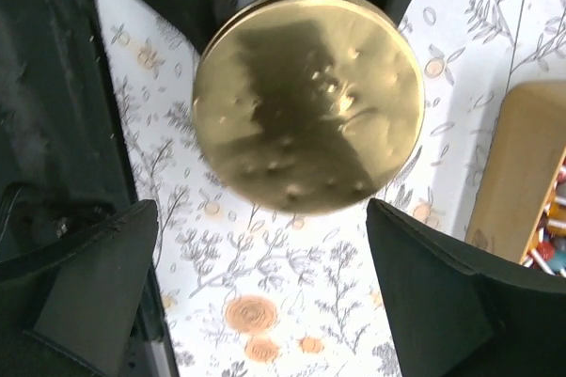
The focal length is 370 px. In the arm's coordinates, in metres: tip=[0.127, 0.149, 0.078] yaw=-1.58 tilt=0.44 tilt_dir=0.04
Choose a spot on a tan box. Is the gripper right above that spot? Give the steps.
Tan box: at (526, 153)
Spot straight below the gripper: (262, 207)
Error right in the image ≈ 0.125 m
Error up in the image ≈ 0.010 m
Image right, in the arm's axes = (cos(yaw), sin(yaw)) = (cos(-1.58), sin(-1.58)) = (-0.009, -1.000)
Image up, in the arm's axes = (-sin(yaw), cos(yaw)) = (1.000, -0.009)
Move = error right · image right + error up · image up = 0.125 · (-0.009, -1.000) + 0.010 · (1.000, -0.009) = (0.009, -0.125) m
New position = tip + move = (0.127, 0.149) + (0.009, -0.125) = (0.136, 0.024) m
Distance to move = √(0.009² + (-0.125)²) = 0.125 m
Lined up (within 0.02 m)? 0.125 ≥ 0.02, so no
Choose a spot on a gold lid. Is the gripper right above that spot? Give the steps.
Gold lid: at (307, 113)
Spot straight below the gripper: (262, 207)
Error right in the image ≈ 0.017 m
Error up in the image ≈ 0.041 m
Image right, in the arm's axes = (cos(yaw), sin(yaw)) = (cos(-1.58), sin(-1.58)) = (-0.009, -1.000)
Image up, in the arm's axes = (-sin(yaw), cos(yaw)) = (1.000, -0.009)
Move = error right · image right + error up · image up = 0.017 · (-0.009, -1.000) + 0.041 · (1.000, -0.009) = (0.041, -0.017) m
New position = tip + move = (0.127, 0.149) + (0.041, -0.017) = (0.168, 0.132) m
Distance to move = √(0.041² + (-0.017)²) = 0.044 m
Lined up (within 0.02 m)? 0.044 ≥ 0.02, so no
